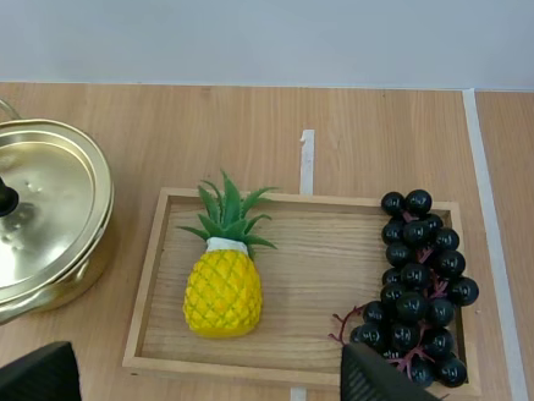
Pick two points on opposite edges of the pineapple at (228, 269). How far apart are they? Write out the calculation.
Real span ≈ 12.3 cm
Edge pixels: (226, 174), (230, 336)
Span in pixels = √((230 − 226)² + (336 − 174)²) = 162 px
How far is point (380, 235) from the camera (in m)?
0.41
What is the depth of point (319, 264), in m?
0.40
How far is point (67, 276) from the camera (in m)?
0.34
